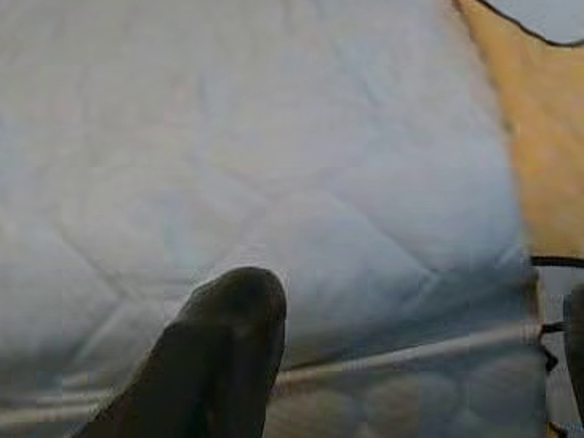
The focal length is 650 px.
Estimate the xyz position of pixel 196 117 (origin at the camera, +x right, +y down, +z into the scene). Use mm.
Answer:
(-78, -84, 559)

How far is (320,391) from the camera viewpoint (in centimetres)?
42.7

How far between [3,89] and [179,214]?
0.354 meters

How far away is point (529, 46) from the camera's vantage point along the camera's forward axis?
49.9 cm

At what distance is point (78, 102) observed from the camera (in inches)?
25.16

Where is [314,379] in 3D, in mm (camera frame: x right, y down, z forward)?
(15, 106, 423)

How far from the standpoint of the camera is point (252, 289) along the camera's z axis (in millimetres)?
95

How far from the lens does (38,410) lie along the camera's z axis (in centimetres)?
43.6

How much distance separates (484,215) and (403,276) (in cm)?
6.8

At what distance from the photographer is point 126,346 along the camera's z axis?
1.383 feet

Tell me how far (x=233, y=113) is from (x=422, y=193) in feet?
0.638

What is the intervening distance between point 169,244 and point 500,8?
0.348 metres

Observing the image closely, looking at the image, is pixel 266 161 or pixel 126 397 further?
pixel 266 161

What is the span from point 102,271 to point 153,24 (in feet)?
1.436

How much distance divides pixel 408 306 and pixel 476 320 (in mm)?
49

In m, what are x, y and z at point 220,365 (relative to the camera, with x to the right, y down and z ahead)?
(-0.008, 0.016, 0.071)

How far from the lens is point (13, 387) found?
0.431 m

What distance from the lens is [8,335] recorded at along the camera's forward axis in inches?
16.95

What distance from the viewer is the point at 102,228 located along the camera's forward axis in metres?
0.464

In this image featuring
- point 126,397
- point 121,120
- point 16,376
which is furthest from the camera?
point 121,120

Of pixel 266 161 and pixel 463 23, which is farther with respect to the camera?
pixel 463 23

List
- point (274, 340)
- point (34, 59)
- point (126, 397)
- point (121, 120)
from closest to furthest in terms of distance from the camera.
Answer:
1. point (126, 397)
2. point (274, 340)
3. point (121, 120)
4. point (34, 59)

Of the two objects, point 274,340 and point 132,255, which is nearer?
point 274,340
